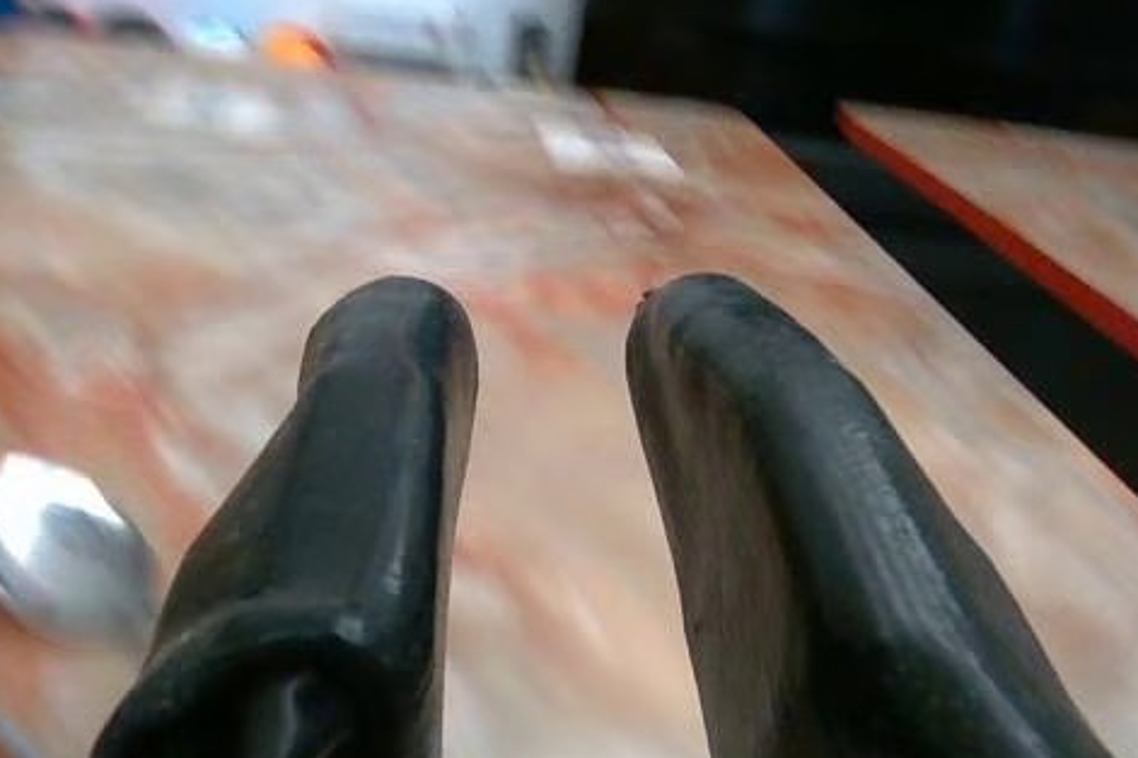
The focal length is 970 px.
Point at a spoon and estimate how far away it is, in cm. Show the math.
Pixel: (54, 549)
Opposite edges: (10, 611), (114, 507)
Span in the image = √((114 - 10)² + (611 - 507)²) = 147 px
True span ≈ 3.6 cm
Depth = focal length · true span / span in the image = 970 · 3.6 / 147 = 23.8 cm
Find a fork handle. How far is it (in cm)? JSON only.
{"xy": [6, 735], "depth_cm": 22.3}
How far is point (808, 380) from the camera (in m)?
0.07
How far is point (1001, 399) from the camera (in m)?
0.46
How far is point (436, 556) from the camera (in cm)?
6.8
